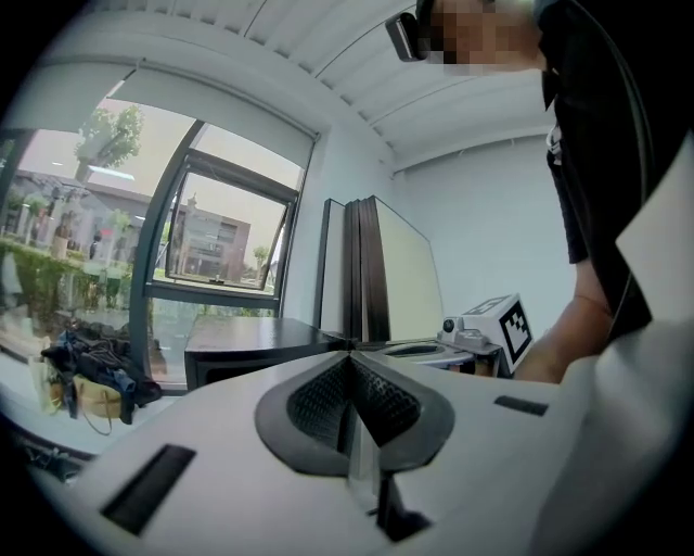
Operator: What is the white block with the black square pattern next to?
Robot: A small white camera-like device.
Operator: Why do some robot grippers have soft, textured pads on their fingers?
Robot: The pads add friction and bend slightly, so objects are less likely to slip or get damaged.
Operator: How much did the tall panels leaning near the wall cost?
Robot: Can't tell from the photo.
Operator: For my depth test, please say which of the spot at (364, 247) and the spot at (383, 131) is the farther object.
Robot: spot at (383, 131)
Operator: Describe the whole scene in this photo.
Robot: A wide, round-edged view shows a bright room with pale walls, a white ridged ceiling and windows looking out on greenery and a building. Black gripper fingers are in the foreground, with several tall panels leaning upright behind them. A person in dark clothing stands on the right, and a pile of dark cloth lies by the window on the left.
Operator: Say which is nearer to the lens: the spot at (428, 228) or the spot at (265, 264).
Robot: spot at (265, 264)
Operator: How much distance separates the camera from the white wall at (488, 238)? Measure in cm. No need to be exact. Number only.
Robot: 112
